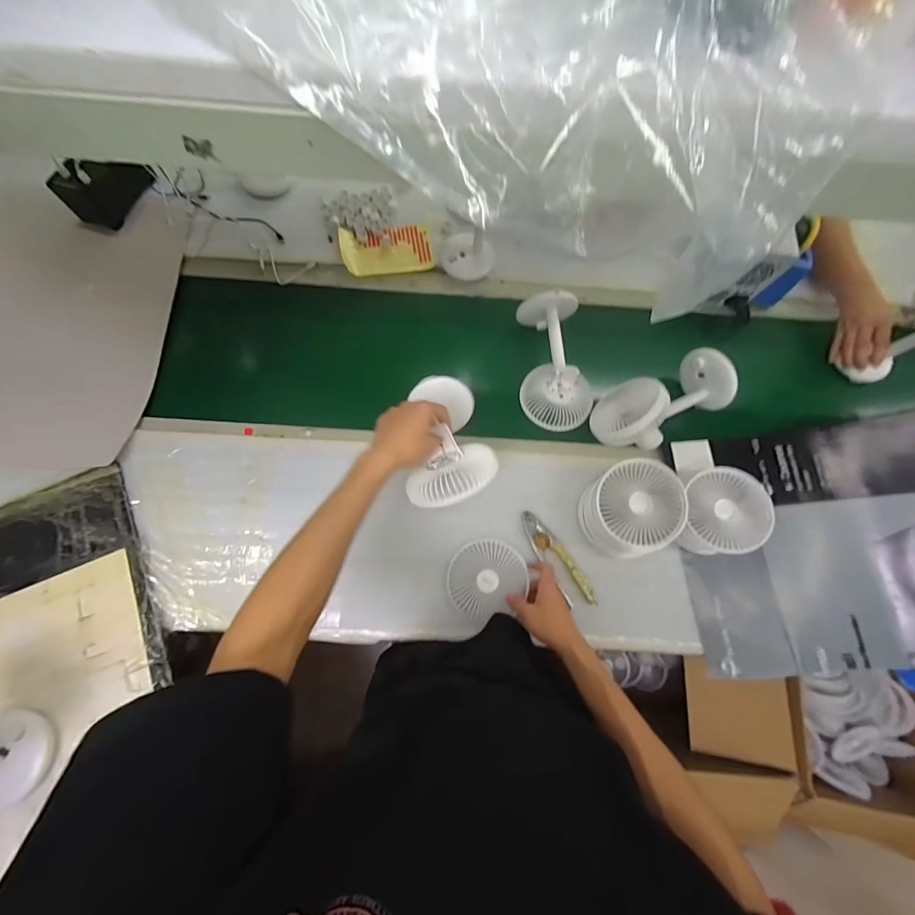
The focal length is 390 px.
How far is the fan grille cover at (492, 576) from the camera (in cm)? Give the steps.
Edges: (482, 539), (482, 624)
Actual size ≈ 13.5 cm
Size in the image = 624 − 539 = 85 px
Distance = focal length × actual size / size in the image = 390 × 13.5 / 85 = 61.9 cm
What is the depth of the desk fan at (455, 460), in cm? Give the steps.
Edges: (450, 377), (450, 506)
Actual size ≈ 19.8 cm
Size in the image = 506 − 377 = 129 px
Distance = focal length × actual size / size in the image = 390 × 19.8 / 129 = 59.9 cm
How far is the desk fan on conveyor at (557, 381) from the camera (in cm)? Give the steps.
Edges: (539, 294), (562, 432)
Actual size ≈ 26.1 cm
Size in the image = √((562 − 539)² + (432 − 294)²) = 140 px
Distance = focal length × actual size / size in the image = 390 × 26.1 / 140 = 72.7 cm
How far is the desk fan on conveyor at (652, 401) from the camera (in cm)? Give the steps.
Edges: (595, 438), (734, 367)
Actual size ≈ 27.0 cm
Size in the image = √((734 − 595)² + (438 − 367)²) = 156 px
Distance = focal length × actual size / size in the image = 390 × 27.0 / 156 = 67.5 cm
